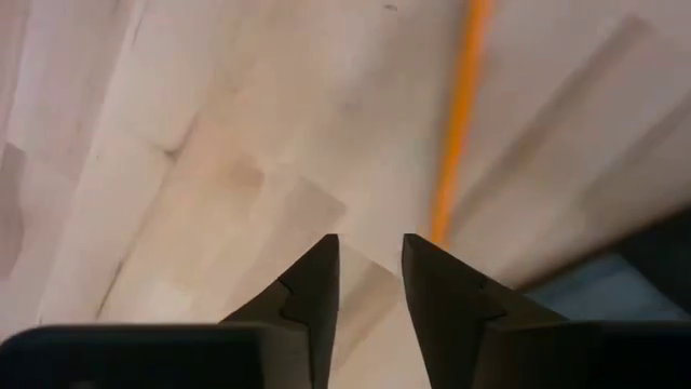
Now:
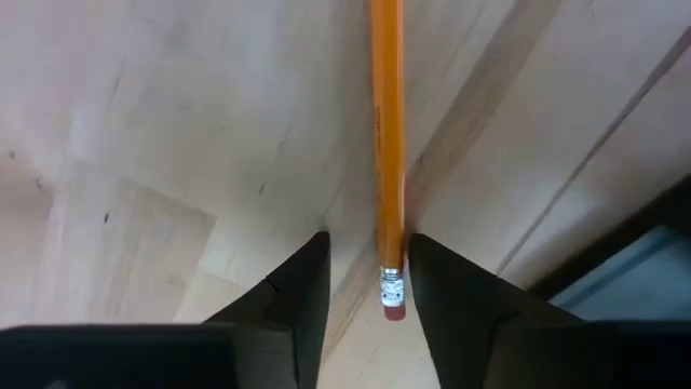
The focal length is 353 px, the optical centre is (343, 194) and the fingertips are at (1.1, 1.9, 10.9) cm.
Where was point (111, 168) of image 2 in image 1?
[298, 167]
